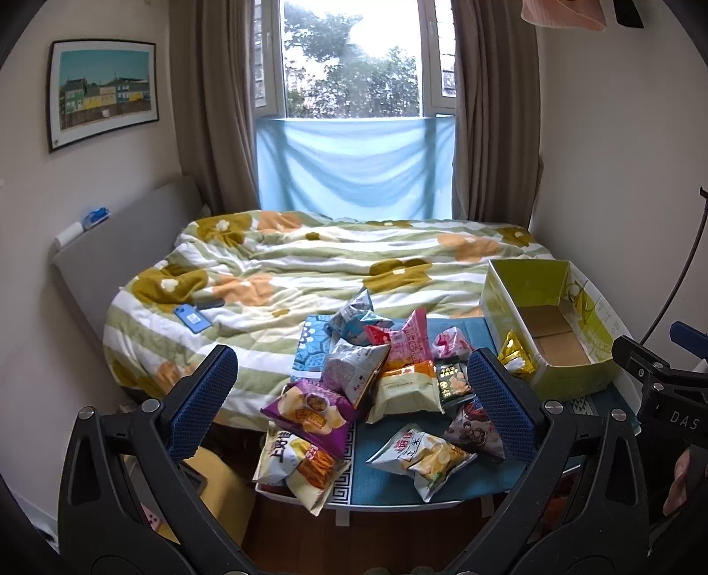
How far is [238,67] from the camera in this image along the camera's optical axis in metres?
1.064

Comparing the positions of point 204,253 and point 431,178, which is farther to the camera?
point 431,178

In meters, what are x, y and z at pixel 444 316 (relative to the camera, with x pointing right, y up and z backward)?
(0.280, -0.142, -0.802)

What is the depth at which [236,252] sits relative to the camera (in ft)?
3.839

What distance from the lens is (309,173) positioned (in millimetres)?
1586

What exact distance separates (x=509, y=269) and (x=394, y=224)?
3.043 feet

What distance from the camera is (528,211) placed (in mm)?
1401

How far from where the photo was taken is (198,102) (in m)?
1.130

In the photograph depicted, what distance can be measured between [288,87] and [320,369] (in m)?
1.558

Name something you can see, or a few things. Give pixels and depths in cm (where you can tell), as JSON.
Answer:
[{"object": "blue phone", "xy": [192, 319], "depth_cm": 81.1}, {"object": "flowered quilt", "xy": [332, 270], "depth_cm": 108.5}, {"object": "blue cloth", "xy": [500, 476], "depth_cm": 26.1}, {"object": "yellow stool", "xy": [217, 486]}]

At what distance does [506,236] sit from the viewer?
125.1cm

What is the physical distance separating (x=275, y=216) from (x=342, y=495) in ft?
4.308

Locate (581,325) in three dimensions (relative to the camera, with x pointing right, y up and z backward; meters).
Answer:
(0.508, -0.124, -0.442)

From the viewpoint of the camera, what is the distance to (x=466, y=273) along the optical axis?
1.006 metres

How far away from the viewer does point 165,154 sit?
118.4 centimetres

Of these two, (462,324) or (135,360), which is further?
(135,360)

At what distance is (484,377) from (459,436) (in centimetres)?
30.4
